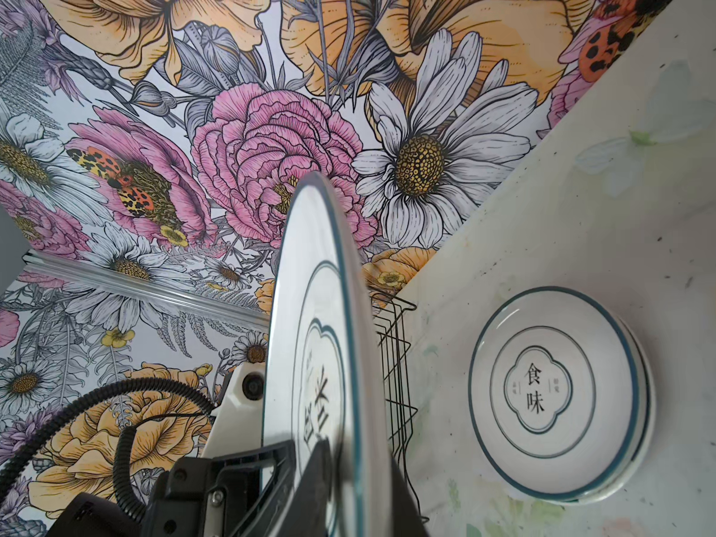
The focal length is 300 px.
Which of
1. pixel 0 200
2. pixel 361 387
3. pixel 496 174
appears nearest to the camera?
pixel 361 387

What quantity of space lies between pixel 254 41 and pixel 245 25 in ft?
0.053

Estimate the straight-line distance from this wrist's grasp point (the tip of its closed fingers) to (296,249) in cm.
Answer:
9.9

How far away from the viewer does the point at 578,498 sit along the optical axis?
0.225 m

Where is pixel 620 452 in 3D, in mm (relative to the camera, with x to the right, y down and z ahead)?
(180, 118, 205)

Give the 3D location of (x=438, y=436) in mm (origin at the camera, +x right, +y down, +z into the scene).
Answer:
(120, 238, 444)

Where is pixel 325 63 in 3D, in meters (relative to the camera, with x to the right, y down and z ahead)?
(-0.043, -0.245, 0.398)

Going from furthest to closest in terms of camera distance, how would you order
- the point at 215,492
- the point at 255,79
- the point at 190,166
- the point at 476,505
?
the point at 190,166, the point at 255,79, the point at 476,505, the point at 215,492

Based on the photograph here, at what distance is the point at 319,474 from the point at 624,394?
9.92 inches

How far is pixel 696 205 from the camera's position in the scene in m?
0.241

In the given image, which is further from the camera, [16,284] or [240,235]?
[16,284]

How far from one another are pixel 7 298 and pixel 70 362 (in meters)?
0.232

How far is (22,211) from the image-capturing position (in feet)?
2.248

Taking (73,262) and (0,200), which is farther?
(73,262)

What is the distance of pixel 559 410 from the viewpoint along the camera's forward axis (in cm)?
26.9

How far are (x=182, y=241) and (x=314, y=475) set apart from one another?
0.761 metres

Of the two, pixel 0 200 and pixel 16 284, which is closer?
pixel 0 200

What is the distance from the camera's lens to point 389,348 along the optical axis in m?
0.708

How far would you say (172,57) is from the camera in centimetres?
41.3

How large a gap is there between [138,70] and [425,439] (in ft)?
2.191

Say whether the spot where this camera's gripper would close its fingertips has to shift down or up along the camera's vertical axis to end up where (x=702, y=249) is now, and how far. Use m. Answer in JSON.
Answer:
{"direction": "up", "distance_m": 0.068}

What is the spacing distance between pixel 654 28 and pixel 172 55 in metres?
0.554

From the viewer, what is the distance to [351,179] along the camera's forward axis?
525 mm

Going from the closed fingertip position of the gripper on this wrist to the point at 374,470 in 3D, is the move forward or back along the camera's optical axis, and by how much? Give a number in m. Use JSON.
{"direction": "back", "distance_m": 0.027}

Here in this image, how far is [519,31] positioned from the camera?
13.99 inches

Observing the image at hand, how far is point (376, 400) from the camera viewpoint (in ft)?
0.224

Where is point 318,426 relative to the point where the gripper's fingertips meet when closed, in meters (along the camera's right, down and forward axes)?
(-0.012, 0.005, 0.027)
